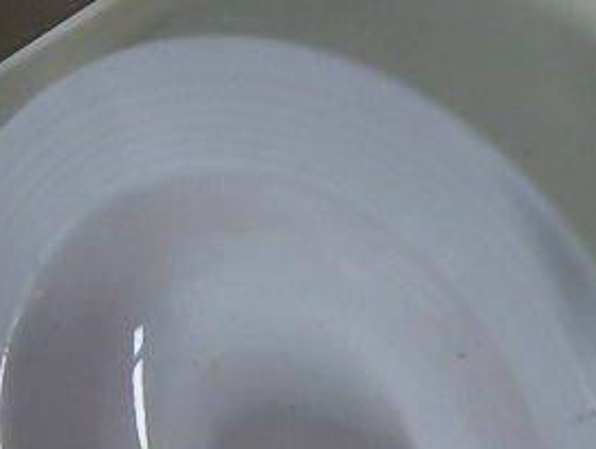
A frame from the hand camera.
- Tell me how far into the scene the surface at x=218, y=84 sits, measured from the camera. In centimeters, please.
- The surface at x=218, y=84 sits about 24.8 centimeters away.
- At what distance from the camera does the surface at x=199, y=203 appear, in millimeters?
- Roughly 268 millimeters from the viewpoint.
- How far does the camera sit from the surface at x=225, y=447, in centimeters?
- Approximately 28.5 centimeters.
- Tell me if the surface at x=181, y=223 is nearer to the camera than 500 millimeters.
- yep
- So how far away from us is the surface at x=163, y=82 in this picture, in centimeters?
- 25.4 centimeters, roughly.
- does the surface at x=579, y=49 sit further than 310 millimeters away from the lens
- nope
